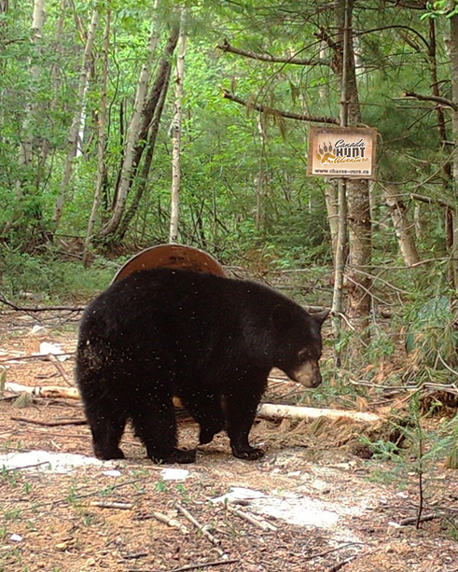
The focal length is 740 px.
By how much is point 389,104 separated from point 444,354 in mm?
3379

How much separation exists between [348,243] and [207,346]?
359 cm

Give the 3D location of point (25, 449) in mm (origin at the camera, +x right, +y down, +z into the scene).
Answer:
(-1379, 1107, 5043)

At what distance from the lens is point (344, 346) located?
675 cm

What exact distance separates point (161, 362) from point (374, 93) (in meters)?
5.02

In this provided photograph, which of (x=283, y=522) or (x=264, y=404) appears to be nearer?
(x=283, y=522)

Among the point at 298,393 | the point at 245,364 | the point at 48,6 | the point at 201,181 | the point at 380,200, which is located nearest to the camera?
the point at 245,364

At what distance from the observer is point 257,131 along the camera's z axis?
17.2 metres

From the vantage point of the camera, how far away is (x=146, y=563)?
324cm

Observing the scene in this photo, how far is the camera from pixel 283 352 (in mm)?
5660

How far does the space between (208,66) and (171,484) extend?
79.9 ft

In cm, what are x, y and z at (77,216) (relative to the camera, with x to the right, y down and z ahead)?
(-388, -180, 1911)

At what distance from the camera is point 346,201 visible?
7.08 m

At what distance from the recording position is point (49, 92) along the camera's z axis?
1380 centimetres

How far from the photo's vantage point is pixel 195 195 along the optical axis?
18750 mm

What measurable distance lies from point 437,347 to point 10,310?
7.64 m

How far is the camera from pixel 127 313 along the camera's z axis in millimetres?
5141

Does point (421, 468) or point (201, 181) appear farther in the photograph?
point (201, 181)

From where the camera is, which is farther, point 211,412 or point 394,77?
point 394,77

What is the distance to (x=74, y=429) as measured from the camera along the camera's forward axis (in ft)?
19.3

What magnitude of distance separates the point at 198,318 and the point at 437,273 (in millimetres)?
2355

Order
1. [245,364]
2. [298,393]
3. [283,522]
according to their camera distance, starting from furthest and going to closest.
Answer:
[298,393]
[245,364]
[283,522]

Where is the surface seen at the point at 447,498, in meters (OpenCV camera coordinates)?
(1.28, 1.25, 4.37)
